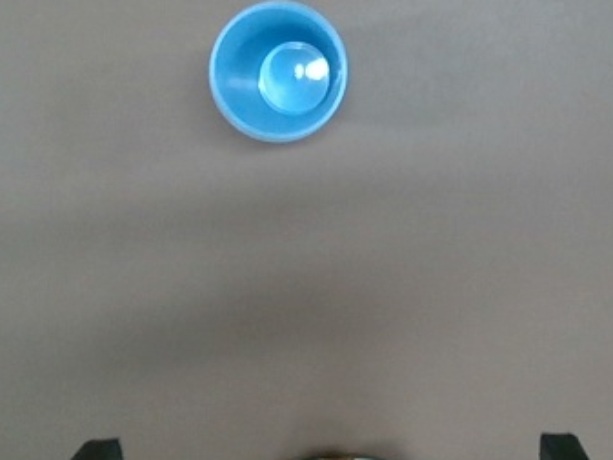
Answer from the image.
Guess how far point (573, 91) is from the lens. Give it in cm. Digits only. 51.2
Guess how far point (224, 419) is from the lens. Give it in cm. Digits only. 58.1
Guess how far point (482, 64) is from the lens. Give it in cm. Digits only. 51.4
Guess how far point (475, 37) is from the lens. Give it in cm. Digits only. 51.1
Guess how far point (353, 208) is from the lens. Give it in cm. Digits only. 54.2
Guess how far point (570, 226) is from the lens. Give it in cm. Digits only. 53.1
